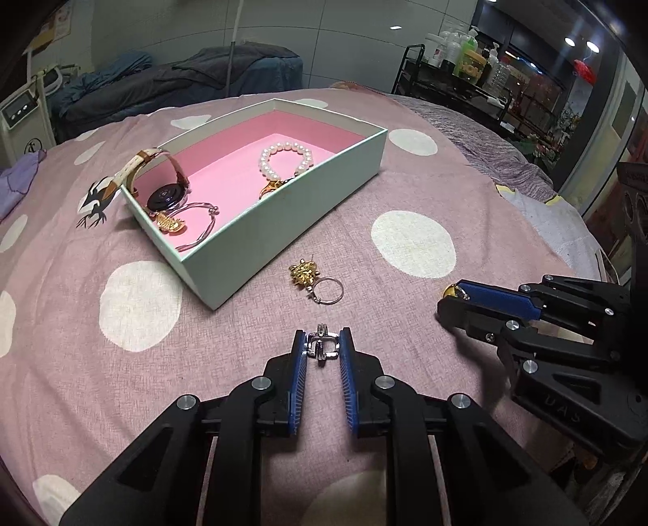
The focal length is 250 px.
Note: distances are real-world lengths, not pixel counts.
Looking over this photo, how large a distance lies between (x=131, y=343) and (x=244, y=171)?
0.183 m

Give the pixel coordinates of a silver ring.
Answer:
(322, 347)

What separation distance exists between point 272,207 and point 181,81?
89.1cm

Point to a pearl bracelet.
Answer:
(286, 162)

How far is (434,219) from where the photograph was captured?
0.196m

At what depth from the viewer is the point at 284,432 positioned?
0.213 feet

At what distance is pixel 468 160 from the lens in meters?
0.294

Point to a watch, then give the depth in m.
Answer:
[162,194], 0.182 m

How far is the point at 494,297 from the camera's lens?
0.122 m

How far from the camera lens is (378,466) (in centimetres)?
9.1

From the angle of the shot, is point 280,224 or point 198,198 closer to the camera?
point 280,224

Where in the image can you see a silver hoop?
(328, 291)

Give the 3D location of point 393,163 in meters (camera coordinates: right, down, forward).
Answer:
(0.076, -0.121, 0.248)

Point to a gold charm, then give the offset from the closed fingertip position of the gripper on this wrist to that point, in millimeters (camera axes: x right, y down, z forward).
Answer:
(172,225), offset (-118, -72, 36)

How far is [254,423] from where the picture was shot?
0.204 feet

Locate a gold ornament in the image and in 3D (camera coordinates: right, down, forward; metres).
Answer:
(304, 275), at (-0.012, 0.002, 0.150)

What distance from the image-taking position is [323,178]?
0.155 meters

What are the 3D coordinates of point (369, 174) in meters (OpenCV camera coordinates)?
(0.041, -0.090, 0.212)

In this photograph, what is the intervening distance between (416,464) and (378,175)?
237 millimetres

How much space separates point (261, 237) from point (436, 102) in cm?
82.5

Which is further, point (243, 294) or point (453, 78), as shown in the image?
point (453, 78)

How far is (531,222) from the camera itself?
22.0 centimetres

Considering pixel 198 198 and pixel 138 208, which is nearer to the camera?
pixel 138 208
